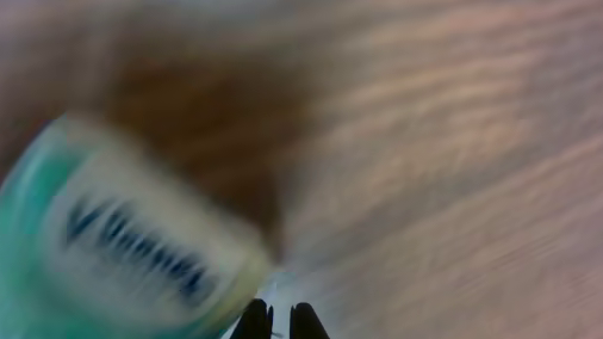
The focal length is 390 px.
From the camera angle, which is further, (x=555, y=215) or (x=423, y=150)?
(x=555, y=215)

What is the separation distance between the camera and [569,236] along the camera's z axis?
0.138m

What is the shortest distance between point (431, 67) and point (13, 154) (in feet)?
0.342

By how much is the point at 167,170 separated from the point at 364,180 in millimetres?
53

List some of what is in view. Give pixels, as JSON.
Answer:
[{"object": "teal packet", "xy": [118, 253]}]

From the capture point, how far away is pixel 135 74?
8.6 cm

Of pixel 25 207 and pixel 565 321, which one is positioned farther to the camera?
pixel 565 321

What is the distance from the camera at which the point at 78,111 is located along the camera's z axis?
85mm

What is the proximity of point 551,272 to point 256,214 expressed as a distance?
11.2 cm

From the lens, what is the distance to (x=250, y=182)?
101mm

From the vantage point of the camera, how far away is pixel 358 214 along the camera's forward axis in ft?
0.367

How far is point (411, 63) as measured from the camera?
104 mm

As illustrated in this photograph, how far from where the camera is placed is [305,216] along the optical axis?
108mm

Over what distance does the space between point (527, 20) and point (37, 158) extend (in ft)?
0.428

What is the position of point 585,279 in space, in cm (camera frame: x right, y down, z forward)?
(10.8, 4.2, 14.7)

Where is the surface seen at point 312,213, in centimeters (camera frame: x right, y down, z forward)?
(0.3, 1.2, 10.8)

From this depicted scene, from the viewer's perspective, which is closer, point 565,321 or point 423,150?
point 423,150

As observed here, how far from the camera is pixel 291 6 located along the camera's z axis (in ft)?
0.300
